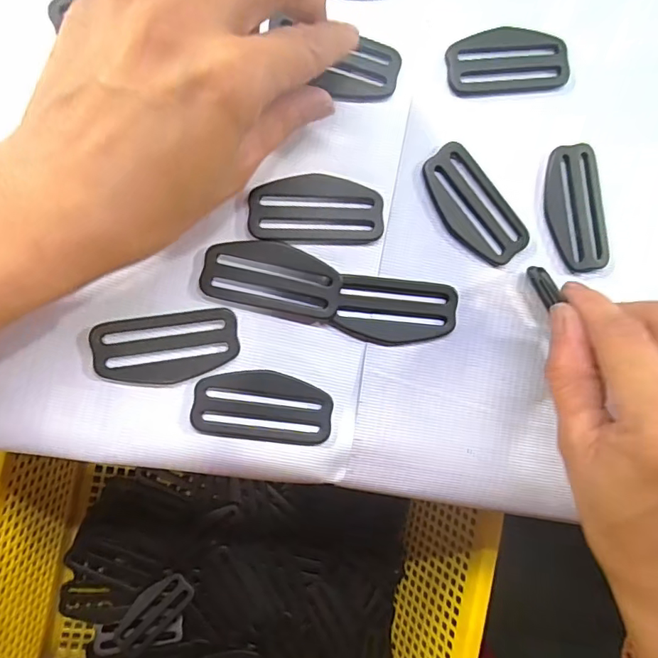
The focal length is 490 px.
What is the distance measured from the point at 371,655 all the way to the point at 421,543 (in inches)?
3.70

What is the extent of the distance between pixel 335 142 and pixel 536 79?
102mm

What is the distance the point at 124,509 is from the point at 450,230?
0.993 feet

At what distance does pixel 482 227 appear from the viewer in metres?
0.228

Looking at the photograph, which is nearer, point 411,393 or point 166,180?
point 166,180

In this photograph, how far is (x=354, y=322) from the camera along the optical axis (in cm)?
21.9

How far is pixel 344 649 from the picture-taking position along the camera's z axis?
1.221 feet

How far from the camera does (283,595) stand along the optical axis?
14.40 inches

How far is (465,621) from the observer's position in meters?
0.324

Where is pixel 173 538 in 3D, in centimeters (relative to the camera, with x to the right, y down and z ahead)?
(-11.5, 15.5, 36.3)

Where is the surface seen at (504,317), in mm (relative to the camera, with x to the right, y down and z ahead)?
(83, -5, 231)

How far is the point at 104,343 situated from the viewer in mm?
204

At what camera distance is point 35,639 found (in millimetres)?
341

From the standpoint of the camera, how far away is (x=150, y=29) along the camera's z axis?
0.432 feet

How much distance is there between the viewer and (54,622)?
0.354 m

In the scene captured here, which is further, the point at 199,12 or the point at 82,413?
the point at 82,413

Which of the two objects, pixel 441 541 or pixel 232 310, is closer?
pixel 232 310

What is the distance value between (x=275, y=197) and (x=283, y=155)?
2.0 centimetres

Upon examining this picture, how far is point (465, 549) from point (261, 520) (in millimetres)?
148

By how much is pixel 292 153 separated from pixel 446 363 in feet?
0.384

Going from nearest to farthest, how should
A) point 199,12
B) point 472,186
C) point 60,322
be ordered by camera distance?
point 199,12
point 60,322
point 472,186

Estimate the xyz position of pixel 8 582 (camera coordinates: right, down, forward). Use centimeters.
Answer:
(-18.9, 15.0, 29.0)

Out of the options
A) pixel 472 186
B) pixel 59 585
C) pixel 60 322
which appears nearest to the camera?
pixel 60 322
